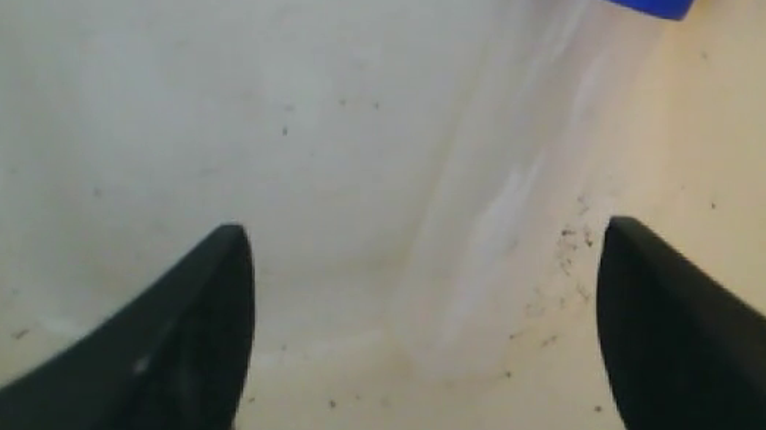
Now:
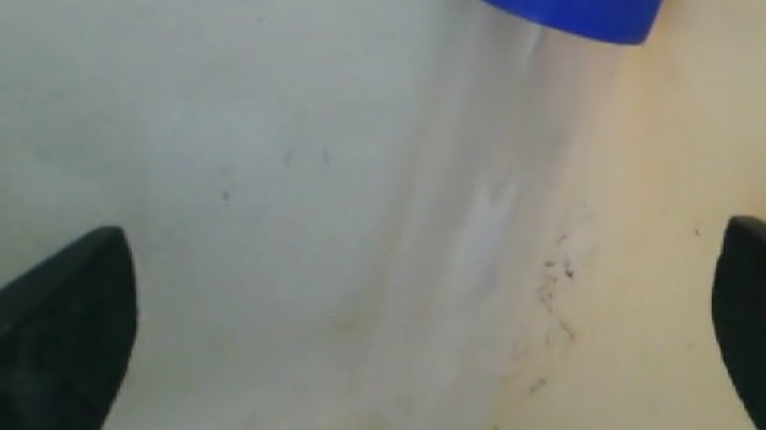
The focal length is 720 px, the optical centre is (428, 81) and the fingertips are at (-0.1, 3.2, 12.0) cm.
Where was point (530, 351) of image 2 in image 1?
[545, 311]
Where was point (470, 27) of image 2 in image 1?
out of view
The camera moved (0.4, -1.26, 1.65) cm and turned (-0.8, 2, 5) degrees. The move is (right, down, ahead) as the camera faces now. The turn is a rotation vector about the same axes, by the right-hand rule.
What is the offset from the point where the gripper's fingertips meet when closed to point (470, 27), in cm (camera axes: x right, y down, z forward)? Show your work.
Match in image 1: out of view, so can't triangulate
Depth by eye ~ 13.4 cm
Right of the camera = (x - centre x) * depth / focal length = (470 - 428) * 13.4 / 720 = 0.8 cm
Down from the camera = (y - centre y) * depth / focal length = (27 - 81) * 13.4 / 720 = -1.0 cm
Offset = (right, down, depth) - fingertips = (0.8, -1.0, 13.4) - (-0.1, 3.2, 12.0) = (0.9, -4.2, 1.4) cm
Is that point where the fingertips would close? no
